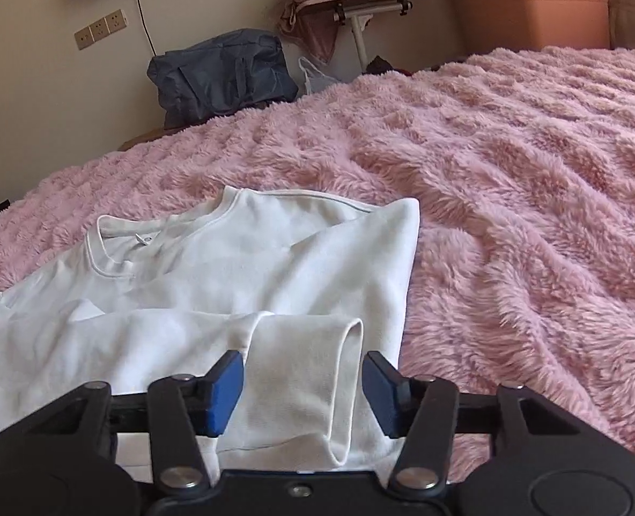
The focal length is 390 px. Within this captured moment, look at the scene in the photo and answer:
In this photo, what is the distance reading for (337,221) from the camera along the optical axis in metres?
0.323

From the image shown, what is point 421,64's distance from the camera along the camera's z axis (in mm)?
1399

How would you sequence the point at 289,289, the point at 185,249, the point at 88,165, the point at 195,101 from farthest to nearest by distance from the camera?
the point at 195,101 → the point at 88,165 → the point at 185,249 → the point at 289,289

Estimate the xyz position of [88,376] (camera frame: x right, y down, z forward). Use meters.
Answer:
(-0.149, 0.077, 0.222)

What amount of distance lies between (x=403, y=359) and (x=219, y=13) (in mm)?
1583

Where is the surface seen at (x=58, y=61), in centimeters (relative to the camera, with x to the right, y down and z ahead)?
(-114.7, -89.2, 134.9)

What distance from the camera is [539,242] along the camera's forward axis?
0.732 feet

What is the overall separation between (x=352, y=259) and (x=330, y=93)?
592 mm

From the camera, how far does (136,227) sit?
0.411 meters

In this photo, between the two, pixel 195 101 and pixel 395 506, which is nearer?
pixel 395 506

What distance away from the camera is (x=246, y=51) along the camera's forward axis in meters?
1.238

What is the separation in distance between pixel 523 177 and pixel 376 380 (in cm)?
26.5

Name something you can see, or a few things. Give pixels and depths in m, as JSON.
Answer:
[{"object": "blue bag", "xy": [222, 72], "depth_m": 1.295}, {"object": "pink fleece blanket", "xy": [538, 179], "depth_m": 0.288}]

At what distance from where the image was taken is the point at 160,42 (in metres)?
1.373

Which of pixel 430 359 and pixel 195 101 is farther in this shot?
pixel 195 101

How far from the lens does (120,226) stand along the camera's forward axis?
42.0cm

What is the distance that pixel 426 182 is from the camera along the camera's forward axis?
32.1 centimetres

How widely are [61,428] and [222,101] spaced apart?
142.0 centimetres
